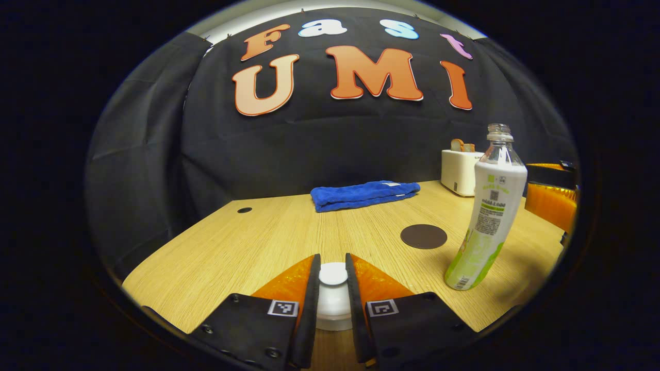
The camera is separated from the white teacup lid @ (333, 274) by 11.2 cm.
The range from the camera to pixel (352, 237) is 34.5 cm.
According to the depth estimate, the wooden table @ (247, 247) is 31.5 cm from the camera.
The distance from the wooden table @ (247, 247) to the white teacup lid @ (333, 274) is 28.8 cm.
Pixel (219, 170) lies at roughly 63.6 cm from the camera.
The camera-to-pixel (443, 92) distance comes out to 46.2 cm.
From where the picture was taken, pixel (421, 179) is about 65.0 cm away.
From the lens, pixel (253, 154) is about 62.3 cm away.
